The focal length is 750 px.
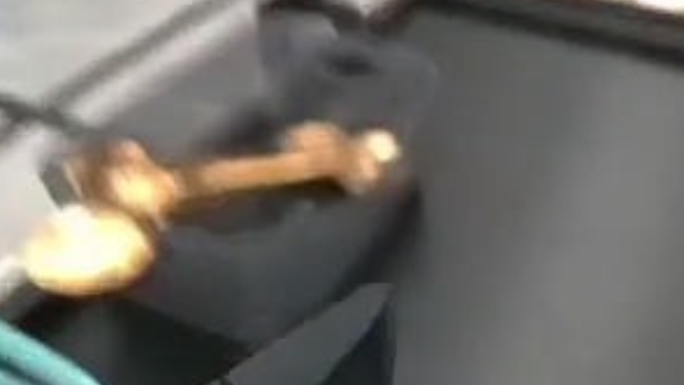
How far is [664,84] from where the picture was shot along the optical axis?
1.911ft

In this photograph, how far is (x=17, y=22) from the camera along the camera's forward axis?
102.66 inches

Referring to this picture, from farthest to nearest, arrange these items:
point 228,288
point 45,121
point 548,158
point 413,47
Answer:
point 45,121
point 413,47
point 548,158
point 228,288

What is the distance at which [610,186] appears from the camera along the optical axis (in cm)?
48.3

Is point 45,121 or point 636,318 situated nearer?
point 636,318

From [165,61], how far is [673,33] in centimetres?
192.7

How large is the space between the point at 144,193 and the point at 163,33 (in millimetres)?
2220

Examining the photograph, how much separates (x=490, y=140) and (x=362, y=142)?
9.9 cm

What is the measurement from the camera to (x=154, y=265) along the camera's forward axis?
1.255 feet

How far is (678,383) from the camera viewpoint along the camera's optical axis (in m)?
0.356

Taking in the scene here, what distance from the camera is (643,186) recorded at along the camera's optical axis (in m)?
0.481

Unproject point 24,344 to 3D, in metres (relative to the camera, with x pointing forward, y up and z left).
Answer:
(0.306, -0.056, 0.114)

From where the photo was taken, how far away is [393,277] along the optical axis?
434 millimetres

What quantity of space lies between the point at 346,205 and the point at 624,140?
0.243 m

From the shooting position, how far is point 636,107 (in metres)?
0.556

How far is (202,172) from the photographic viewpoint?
42.4 centimetres

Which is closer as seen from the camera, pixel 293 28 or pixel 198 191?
pixel 198 191

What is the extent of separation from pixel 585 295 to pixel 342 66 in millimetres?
221

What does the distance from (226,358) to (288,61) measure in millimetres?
219

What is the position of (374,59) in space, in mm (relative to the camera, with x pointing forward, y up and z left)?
(490, 86, -22)

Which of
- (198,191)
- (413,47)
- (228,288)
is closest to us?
(228,288)

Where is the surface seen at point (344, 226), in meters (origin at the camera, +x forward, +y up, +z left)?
(0.402, -0.018, -0.003)

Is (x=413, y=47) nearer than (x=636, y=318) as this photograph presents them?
No
